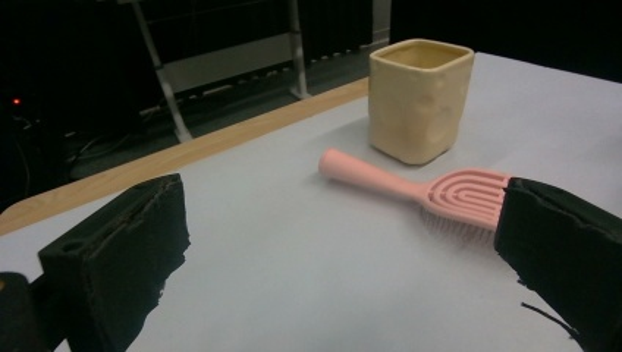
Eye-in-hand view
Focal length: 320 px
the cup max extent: 0.138 meters
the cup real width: 0.097 meters
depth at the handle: 0.316 meters
